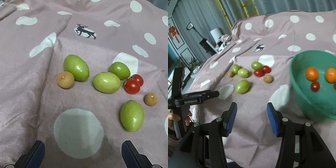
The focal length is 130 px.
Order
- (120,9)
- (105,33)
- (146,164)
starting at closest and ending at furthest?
1. (146,164)
2. (105,33)
3. (120,9)

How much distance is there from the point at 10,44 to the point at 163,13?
28.70 inches

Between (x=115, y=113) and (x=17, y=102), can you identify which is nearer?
(x=17, y=102)

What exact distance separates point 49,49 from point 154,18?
60.5 centimetres

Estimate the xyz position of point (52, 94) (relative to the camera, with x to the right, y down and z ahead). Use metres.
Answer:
(-0.044, 0.015, 0.178)

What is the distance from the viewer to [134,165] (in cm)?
7.2

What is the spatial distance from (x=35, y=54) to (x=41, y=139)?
154mm

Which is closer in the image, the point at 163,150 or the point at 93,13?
the point at 163,150

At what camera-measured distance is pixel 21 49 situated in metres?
0.24

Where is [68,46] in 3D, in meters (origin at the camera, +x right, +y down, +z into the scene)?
(-0.032, -0.078, 0.250)

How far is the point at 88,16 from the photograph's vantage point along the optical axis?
1.659 ft

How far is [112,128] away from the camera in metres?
0.17

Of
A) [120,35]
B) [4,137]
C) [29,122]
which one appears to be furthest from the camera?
[120,35]

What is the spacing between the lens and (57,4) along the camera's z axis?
48.1 cm

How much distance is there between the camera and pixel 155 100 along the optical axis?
21.9 cm

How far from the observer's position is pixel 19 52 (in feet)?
0.75

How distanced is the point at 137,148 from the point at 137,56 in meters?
0.29

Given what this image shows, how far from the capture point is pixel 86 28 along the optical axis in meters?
0.40

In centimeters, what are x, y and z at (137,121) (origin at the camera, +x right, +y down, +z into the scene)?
(7.5, 4.9, 15.9)

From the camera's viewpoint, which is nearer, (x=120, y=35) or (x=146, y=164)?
(x=146, y=164)

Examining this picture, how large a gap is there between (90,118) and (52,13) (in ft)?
1.44

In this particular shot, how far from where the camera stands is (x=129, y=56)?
0.28 meters

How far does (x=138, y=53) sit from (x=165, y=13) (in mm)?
441
